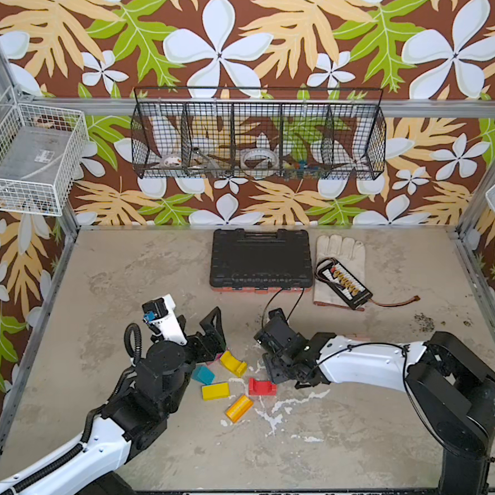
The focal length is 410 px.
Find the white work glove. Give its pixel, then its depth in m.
(351, 254), 1.149 m
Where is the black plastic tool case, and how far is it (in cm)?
(281, 258), 110.3 cm
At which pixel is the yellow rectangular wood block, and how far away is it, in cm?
(221, 390), 90.6 cm
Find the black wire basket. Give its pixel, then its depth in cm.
(203, 133), 99.4 cm
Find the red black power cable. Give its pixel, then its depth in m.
(416, 297), 1.068 m
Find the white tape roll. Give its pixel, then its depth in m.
(251, 157), 0.999 m
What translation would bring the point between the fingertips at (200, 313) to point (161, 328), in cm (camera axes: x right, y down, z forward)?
-5.3, 1.3, -11.0
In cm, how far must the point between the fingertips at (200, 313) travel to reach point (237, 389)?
22.6
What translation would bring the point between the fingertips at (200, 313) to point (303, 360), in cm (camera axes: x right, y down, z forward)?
18.4, 6.6, -11.6
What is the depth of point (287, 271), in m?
1.076
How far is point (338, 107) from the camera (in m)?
0.934
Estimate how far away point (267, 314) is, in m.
1.036
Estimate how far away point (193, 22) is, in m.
0.819
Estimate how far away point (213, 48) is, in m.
0.862
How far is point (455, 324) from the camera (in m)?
1.030
